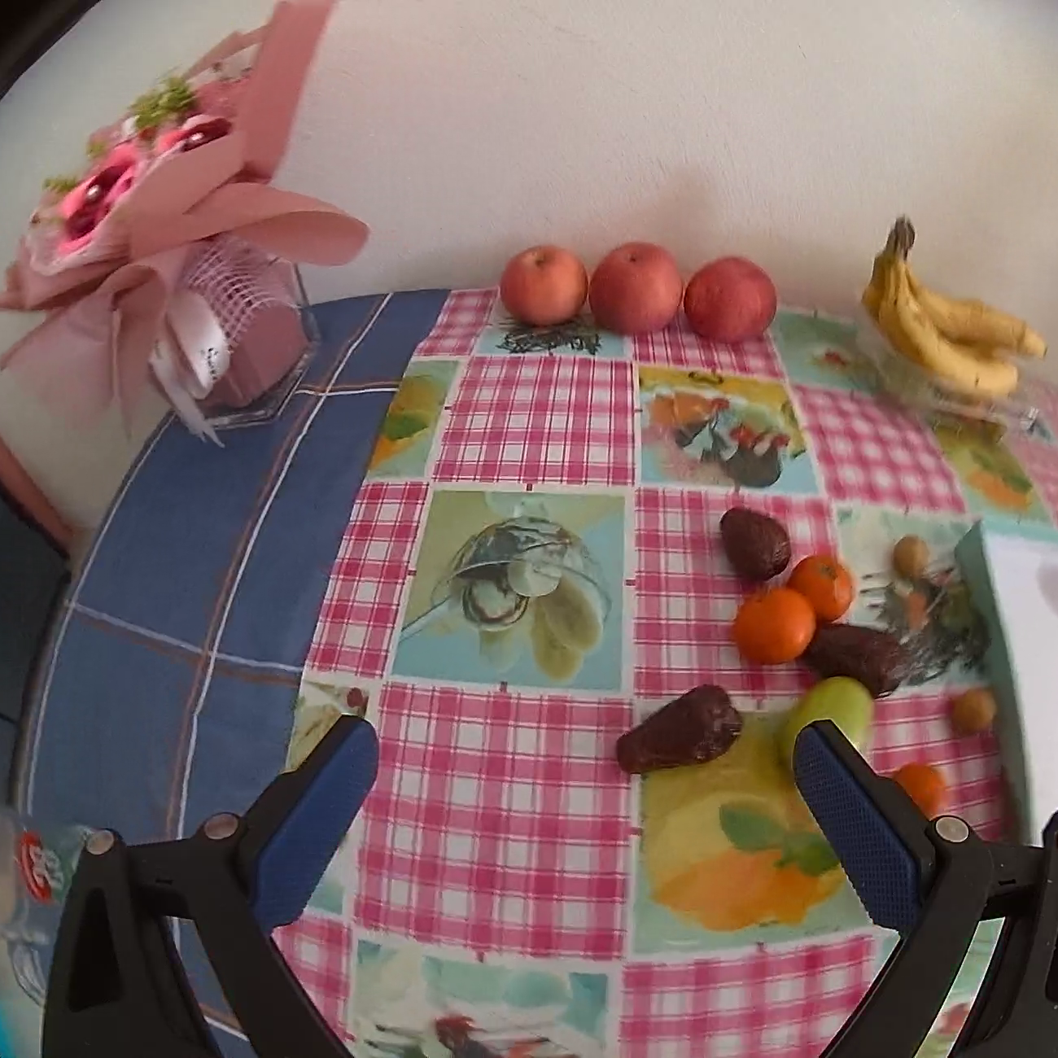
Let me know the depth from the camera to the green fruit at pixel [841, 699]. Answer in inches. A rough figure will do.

Estimated at 8 inches.

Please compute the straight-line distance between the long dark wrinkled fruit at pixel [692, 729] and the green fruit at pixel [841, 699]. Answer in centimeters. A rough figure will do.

7 centimeters

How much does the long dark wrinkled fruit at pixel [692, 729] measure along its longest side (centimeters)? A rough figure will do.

Roughly 5 centimeters at its longest.

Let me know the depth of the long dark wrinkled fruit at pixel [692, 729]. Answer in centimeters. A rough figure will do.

19 centimeters or so.

